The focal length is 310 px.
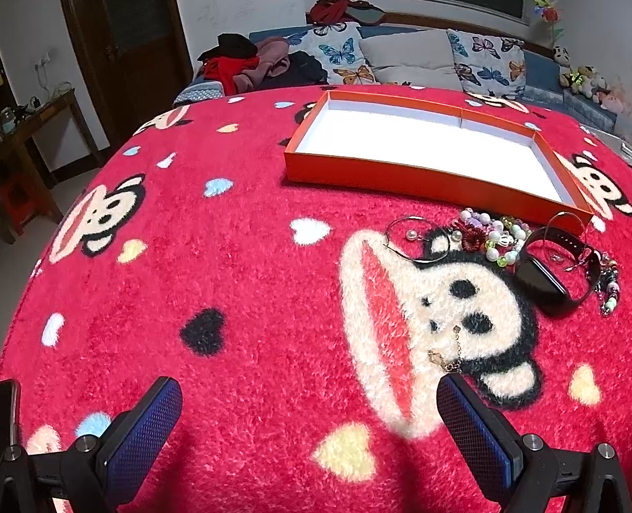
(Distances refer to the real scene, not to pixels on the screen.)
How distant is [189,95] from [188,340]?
1325 mm

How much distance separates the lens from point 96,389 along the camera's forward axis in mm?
151

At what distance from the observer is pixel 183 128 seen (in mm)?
431

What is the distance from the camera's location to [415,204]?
0.252 meters

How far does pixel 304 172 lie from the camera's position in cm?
26.8

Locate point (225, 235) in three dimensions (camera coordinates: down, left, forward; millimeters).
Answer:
(-18, 72, 239)

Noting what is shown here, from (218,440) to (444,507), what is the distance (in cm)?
12.1

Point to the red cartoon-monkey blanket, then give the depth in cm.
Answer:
(218, 260), 22.1 cm

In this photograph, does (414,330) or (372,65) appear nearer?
(414,330)

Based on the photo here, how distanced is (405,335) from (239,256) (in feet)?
0.422

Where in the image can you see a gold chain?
(450,366)

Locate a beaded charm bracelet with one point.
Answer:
[610,285]

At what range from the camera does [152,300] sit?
0.199 meters

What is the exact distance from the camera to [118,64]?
161.7 cm

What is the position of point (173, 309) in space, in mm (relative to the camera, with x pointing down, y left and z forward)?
(35, 98, 192)

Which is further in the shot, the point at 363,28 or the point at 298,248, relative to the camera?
the point at 363,28

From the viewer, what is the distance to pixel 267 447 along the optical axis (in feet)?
0.427

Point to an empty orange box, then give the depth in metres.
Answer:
(413, 175), 0.242 metres

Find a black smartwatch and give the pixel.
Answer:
[553,280]

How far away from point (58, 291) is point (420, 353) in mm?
310

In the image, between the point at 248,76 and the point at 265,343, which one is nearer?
the point at 265,343

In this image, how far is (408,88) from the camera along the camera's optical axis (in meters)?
0.496
